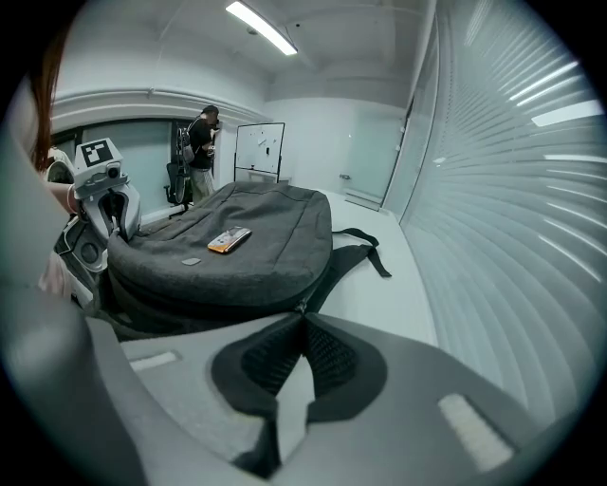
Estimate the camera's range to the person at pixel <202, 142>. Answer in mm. About 1252 mm
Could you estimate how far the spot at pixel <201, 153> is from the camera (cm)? About 134.1 cm
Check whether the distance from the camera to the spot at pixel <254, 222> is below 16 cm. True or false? False
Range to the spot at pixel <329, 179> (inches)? About 109.9 in
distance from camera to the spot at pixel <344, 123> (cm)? About 223.7 cm
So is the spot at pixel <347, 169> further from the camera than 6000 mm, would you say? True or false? False
